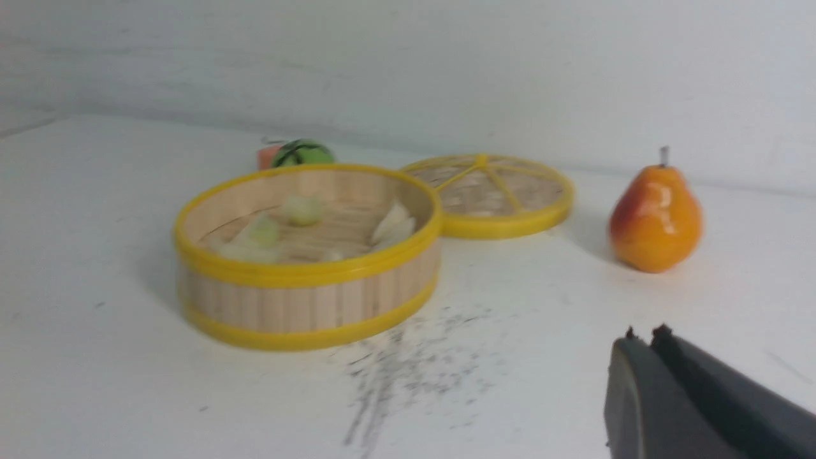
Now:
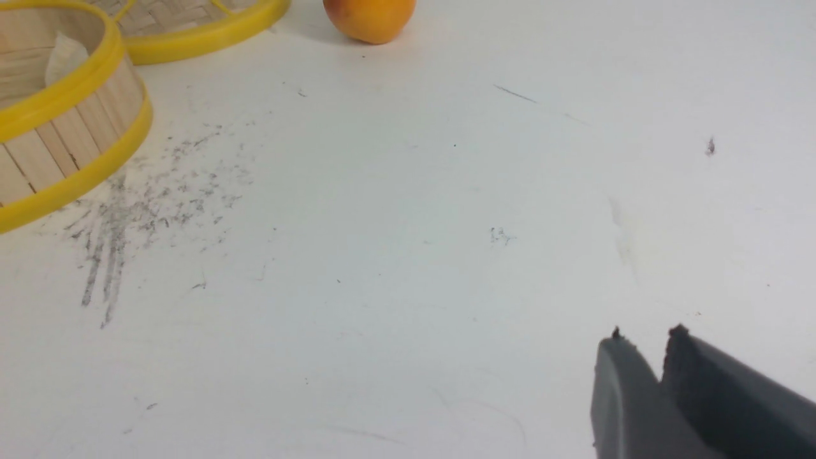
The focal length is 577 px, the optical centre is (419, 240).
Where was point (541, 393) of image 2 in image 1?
out of view
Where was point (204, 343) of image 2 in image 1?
out of view
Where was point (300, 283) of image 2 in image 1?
out of view
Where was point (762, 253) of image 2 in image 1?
out of view
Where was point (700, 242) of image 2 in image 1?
out of view
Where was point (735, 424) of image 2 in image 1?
on the gripper
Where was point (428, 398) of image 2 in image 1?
out of view
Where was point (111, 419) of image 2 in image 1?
out of view
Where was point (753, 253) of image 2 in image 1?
out of view
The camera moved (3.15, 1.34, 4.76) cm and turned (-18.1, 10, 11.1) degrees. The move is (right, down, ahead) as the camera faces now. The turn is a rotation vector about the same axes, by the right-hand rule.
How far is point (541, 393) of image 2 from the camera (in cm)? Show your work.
In image 1: out of view, so can't triangulate
Depth by eye ≈ 24.4 cm
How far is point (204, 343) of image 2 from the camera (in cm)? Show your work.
In image 1: out of view, so can't triangulate
Depth by eye ≈ 28.1 cm
